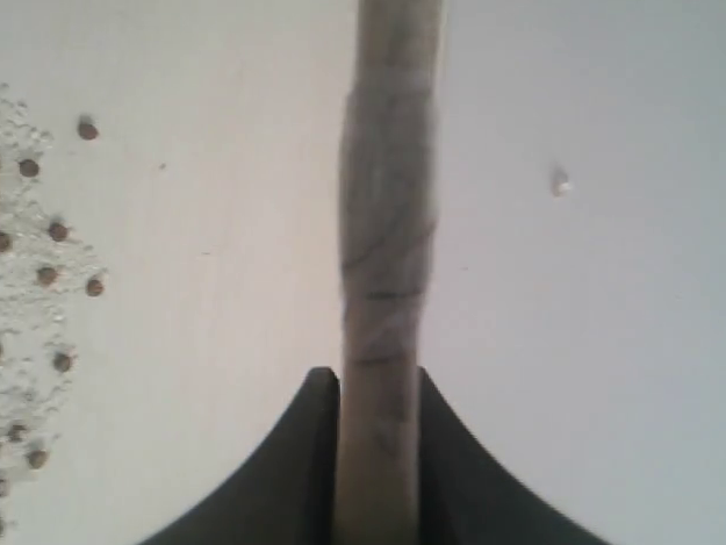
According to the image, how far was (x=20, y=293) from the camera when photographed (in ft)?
0.78

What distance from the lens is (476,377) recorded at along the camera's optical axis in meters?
0.53

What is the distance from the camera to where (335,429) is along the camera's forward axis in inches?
3.78

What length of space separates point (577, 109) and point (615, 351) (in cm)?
20.6

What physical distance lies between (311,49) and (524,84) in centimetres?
22.4

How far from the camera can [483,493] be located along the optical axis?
0.245 ft

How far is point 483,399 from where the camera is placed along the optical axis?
0.53 m

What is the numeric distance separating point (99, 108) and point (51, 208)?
51 millimetres

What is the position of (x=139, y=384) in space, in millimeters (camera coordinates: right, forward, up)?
(-113, 294, -56)

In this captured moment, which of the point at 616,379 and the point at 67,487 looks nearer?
the point at 67,487

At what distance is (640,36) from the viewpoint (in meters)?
0.47

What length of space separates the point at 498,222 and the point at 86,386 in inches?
14.62

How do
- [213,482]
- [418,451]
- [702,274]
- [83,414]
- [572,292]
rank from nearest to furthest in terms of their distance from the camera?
[418,451] → [83,414] → [213,482] → [702,274] → [572,292]

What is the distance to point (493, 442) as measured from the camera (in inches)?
20.50

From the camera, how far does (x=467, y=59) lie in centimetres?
54.7

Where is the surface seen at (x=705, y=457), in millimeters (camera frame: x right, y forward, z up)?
(251, 428, -135)

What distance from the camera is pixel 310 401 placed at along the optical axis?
3.92 inches

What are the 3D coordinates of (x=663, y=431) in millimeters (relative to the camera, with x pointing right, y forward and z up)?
(228, 443, -120)

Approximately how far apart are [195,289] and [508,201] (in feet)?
1.02

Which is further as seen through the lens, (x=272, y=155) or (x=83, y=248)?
(x=272, y=155)

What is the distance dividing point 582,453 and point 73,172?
425 millimetres

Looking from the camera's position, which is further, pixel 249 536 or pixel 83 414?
pixel 83 414

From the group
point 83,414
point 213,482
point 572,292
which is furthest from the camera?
point 572,292
